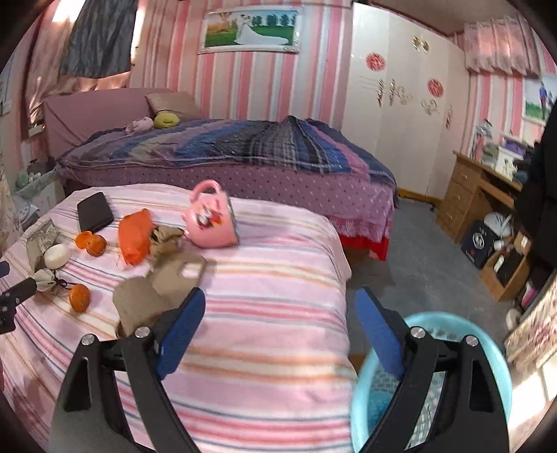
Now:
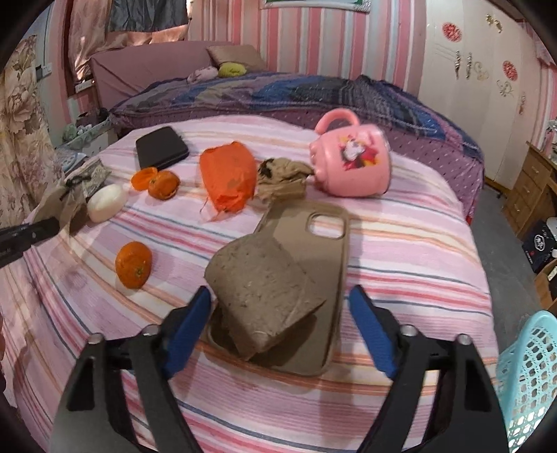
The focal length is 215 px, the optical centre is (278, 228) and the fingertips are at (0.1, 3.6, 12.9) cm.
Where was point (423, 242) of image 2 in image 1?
[262, 274]
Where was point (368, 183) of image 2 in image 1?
[220, 237]
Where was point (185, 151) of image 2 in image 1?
[111, 217]
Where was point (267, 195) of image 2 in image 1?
[155, 252]
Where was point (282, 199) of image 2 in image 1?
[165, 254]
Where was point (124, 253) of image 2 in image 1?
[73, 290]
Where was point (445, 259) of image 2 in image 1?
[276, 285]
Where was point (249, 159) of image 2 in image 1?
[148, 225]
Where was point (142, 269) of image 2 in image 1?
[84, 300]
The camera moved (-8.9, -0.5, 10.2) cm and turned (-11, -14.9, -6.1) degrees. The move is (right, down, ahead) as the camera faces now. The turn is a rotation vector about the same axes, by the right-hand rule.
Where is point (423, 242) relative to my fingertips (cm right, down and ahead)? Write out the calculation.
Match in image 1: (262, 274)
Lens distortion: too large to triangulate
Depth ≈ 16.6 cm
Right of the camera ≈ 13.4 cm
Down from the camera ≈ 1.3 cm
From the fingertips = (right, down, depth) - fingertips = (13.4, 1.3, 16.6) - (0.1, 3.6, 12.9) = (13.3, -2.3, 3.7) cm
Between the fingers? no
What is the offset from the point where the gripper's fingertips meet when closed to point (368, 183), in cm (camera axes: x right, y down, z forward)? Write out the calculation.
Match in image 1: (220, 237)
Lens distortion: too large to triangulate
Depth ≈ 19.1 cm
Right of the camera ≈ 8.6 cm
Down from the camera ≈ -4.3 cm
From the fingertips = (right, down, depth) - fingertips = (8.6, -4.3, 19.1) - (0.1, 3.6, 12.9) = (8.5, -7.9, 6.2) cm
Between the fingers? no
